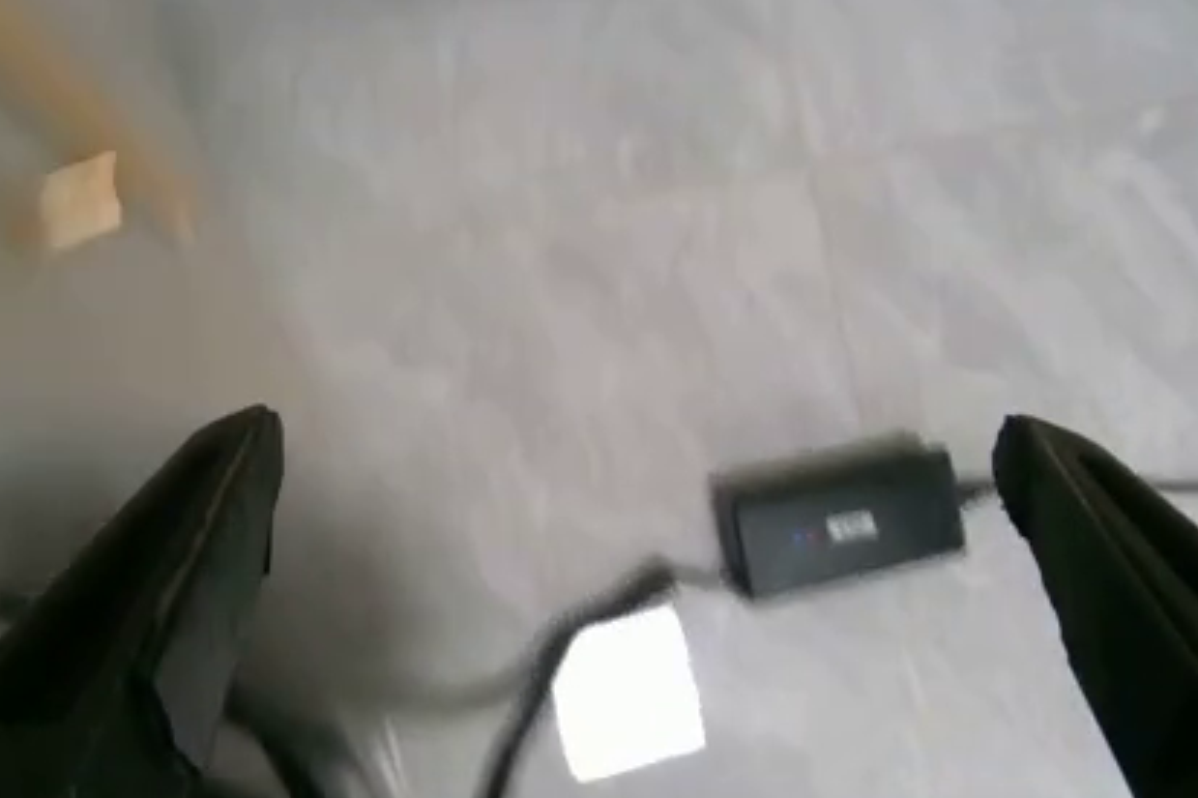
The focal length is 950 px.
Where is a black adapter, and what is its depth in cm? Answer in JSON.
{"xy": [842, 512], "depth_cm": 80.6}
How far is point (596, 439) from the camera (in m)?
0.806
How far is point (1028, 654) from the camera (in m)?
0.868
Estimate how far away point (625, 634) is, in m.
0.820
